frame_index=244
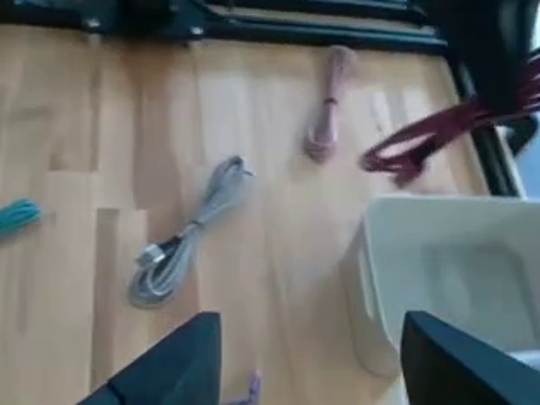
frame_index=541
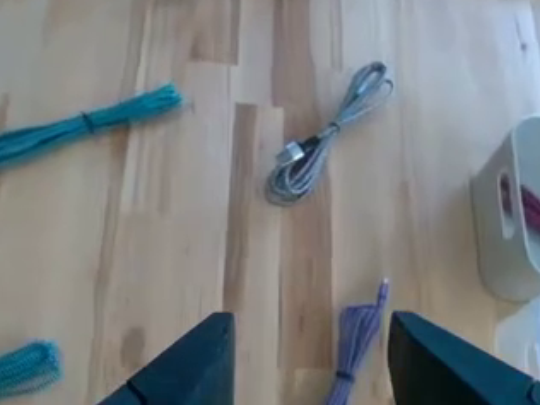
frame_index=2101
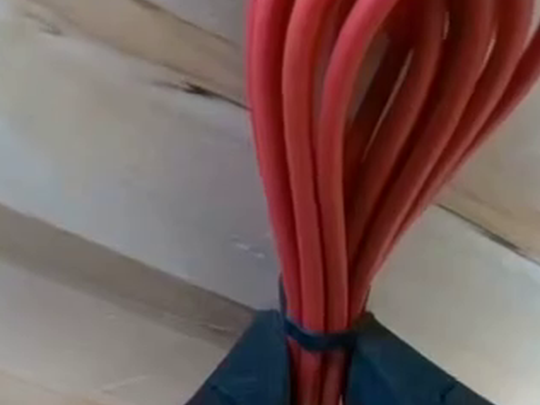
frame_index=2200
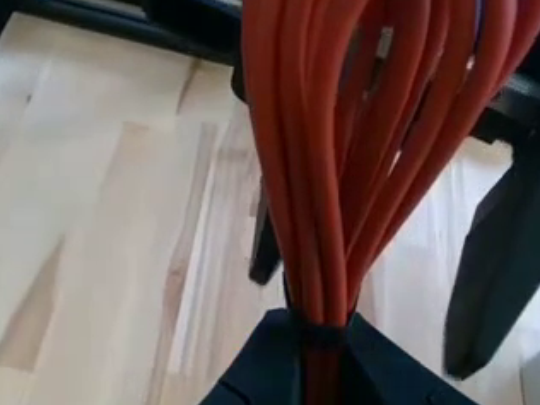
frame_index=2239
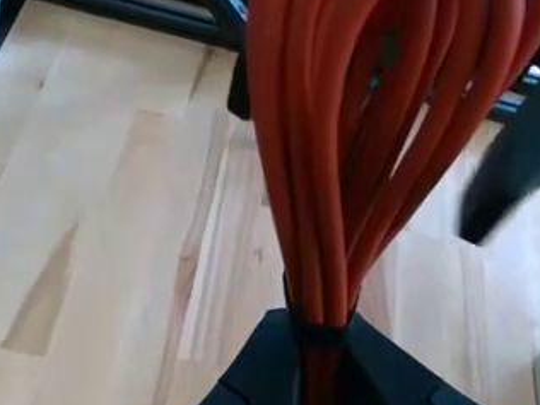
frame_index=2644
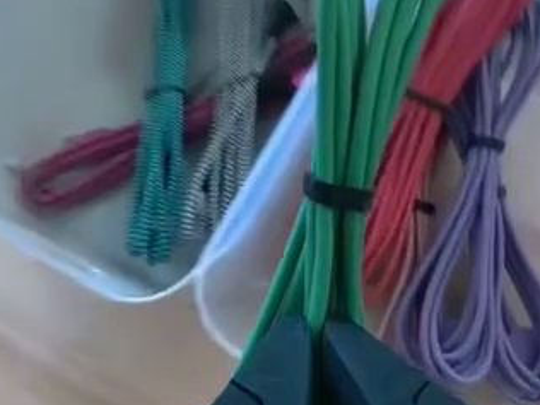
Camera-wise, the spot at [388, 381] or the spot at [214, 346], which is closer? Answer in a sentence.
That's the spot at [388, 381].
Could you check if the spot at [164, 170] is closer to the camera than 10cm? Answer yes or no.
no
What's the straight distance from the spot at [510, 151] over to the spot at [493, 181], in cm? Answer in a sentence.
That's roughly 3.7cm.
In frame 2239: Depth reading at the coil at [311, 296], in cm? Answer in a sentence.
The coil at [311, 296] sits about 8.8cm away.
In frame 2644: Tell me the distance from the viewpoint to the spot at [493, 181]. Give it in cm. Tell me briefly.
About 22.5cm.
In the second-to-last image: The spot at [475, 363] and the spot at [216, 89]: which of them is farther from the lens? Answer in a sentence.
That's the spot at [216, 89].
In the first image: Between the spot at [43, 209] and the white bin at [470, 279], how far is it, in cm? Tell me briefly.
~40.4cm
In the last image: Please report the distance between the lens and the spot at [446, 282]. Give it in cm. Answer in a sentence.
I'd say 22.2cm.
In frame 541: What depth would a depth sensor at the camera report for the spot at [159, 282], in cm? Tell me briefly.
Approximately 43.1cm.
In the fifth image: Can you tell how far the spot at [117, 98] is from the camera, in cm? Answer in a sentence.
It's 53.6cm away.
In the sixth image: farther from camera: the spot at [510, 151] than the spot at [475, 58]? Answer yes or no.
yes
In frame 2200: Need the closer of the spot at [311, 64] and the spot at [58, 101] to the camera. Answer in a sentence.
It's the spot at [311, 64].
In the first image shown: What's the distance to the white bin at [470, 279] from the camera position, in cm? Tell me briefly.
Approximately 53.3cm.
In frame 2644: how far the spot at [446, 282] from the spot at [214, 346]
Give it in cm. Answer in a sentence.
That's roughly 10.7cm.
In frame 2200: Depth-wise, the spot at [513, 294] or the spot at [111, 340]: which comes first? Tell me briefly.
The spot at [513, 294], it seems.
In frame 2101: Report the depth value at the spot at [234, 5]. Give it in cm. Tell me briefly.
7.8cm.
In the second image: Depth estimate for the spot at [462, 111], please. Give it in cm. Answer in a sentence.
That's 54.1cm.
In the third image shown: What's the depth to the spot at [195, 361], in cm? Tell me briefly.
Roughly 11.4cm.
